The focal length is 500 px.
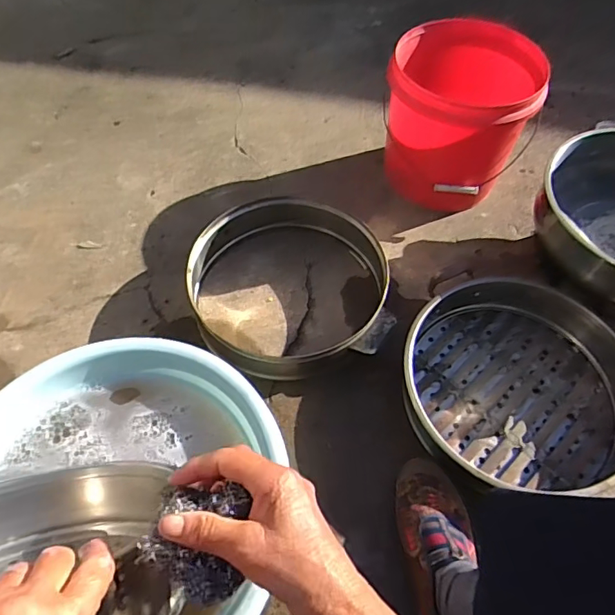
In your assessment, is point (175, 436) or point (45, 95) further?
point (45, 95)

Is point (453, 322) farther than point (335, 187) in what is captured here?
No

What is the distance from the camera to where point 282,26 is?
1.29 m

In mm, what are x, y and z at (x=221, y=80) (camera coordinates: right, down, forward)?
(-197, -520, 1155)

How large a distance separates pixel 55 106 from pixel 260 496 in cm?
109.9

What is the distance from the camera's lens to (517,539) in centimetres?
47.6

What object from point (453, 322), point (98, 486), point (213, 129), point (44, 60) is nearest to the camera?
point (98, 486)

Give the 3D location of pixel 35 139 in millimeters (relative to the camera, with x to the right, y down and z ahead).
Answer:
(-561, -346, 1039)

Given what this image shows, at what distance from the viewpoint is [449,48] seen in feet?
2.85

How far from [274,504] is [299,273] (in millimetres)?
582

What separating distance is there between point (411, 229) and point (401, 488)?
47.1 centimetres

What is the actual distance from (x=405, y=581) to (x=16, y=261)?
2.579ft

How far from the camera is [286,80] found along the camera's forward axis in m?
1.15

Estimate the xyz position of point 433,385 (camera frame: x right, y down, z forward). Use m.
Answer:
(0.186, 0.115, 0.746)

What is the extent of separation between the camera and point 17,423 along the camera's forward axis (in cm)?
60.4

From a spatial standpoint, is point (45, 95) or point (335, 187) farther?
point (45, 95)

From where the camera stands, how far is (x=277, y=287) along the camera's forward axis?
2.747 ft

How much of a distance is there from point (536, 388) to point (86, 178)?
2.886 ft

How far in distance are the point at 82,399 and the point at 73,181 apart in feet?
1.71

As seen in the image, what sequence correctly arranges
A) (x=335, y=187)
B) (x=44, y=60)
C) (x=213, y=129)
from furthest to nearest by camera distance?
(x=44, y=60), (x=213, y=129), (x=335, y=187)

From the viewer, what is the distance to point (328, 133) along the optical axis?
104.9cm

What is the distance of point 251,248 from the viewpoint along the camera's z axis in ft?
2.86

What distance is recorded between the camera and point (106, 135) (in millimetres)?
1048
